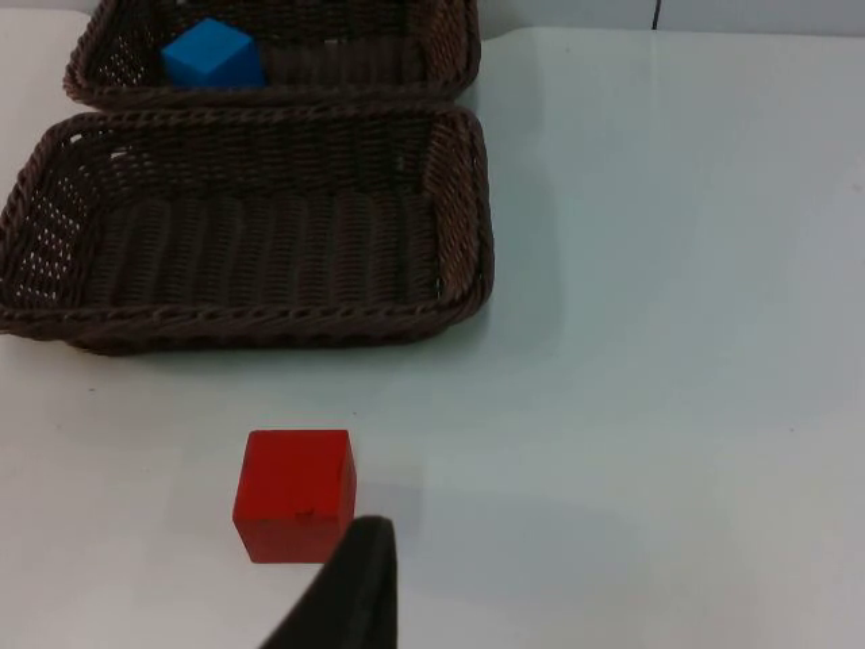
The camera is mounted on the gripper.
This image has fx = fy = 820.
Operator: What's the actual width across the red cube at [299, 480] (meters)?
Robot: 0.058 meters.
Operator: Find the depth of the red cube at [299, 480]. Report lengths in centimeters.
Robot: 38.7 centimeters.
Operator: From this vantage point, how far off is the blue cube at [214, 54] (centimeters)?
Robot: 58.6 centimeters.
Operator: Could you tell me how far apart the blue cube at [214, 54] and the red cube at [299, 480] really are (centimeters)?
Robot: 34.7 centimeters.
